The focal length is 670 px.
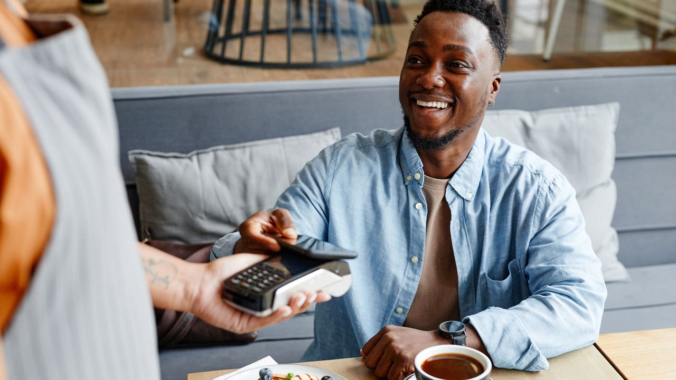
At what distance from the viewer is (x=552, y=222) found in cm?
122

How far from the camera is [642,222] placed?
2.14 metres

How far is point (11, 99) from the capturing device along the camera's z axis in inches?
16.2

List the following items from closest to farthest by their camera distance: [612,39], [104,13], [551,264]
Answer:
[551,264], [104,13], [612,39]

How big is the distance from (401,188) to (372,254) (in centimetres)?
14

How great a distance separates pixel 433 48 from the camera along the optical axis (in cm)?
129

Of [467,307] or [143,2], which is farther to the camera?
[143,2]

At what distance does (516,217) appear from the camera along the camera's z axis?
125cm

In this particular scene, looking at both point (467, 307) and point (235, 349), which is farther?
point (235, 349)

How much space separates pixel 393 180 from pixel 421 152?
80mm

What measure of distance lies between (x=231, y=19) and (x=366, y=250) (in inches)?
55.4

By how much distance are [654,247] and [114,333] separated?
2082 millimetres

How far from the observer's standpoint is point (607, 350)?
1100mm

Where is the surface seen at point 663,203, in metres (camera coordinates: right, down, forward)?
(1.05, 0.04, 2.14)

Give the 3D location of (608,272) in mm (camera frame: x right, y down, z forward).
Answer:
(803, 246, 1985)

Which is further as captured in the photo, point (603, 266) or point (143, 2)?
point (143, 2)

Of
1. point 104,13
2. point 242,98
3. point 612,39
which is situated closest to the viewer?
point 242,98

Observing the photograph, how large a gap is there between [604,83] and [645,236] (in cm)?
51

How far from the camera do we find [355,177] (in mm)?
1314

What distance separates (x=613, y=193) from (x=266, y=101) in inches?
41.5

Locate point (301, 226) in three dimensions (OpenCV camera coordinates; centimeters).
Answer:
(-7, 7, 124)

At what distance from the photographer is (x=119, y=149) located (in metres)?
1.83

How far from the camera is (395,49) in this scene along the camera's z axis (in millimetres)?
2561
